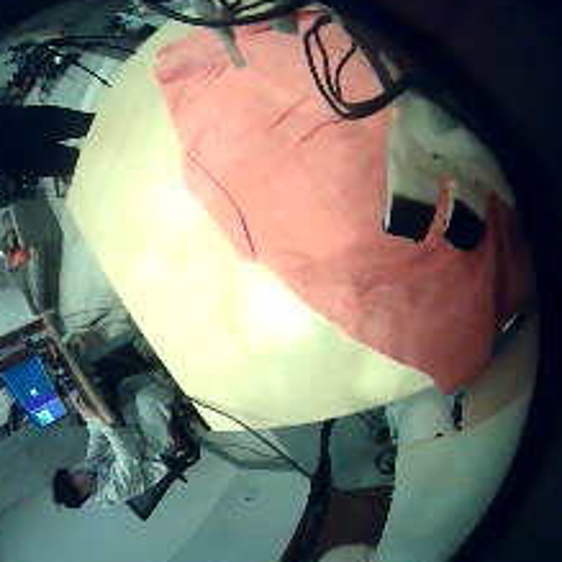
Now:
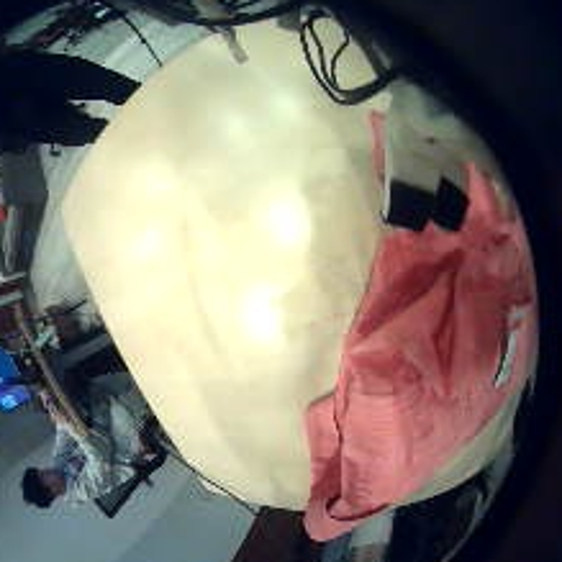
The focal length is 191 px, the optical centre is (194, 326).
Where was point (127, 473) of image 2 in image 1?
[160, 471]
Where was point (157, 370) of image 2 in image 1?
[134, 279]
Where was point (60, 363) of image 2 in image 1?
[86, 359]
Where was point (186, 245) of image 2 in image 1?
[128, 177]
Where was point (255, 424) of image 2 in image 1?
[201, 280]
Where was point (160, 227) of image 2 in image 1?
[116, 177]
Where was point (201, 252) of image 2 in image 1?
[134, 176]
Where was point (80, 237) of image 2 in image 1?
[81, 214]
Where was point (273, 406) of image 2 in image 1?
[202, 249]
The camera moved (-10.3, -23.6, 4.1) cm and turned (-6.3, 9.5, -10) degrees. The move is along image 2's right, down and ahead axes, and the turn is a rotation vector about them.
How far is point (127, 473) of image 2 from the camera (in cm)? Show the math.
Same point in image 1: (160, 471)
Lens distortion: too large to triangulate
Estimated depth ~ 106.0 cm
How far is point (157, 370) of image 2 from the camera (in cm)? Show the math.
Same point in image 1: (134, 279)
Lens distortion: small
With the camera's turn undone = (134, 279) rotated by (6.3, -9.5, 10) degrees = (106, 238)
Disparity in y = 238 - 370 = -132 px
Pixels from centre = 238 - 326 = -88 px
Depth = (focal length * move down - pixels from centre * move ahead) / disparity = (191 * (-23.6) - (-88) * 4.1) / (-132) = (-4507.6 - (-360.8)) / (-132) = -4146.8 / (-132) = 31.4 cm
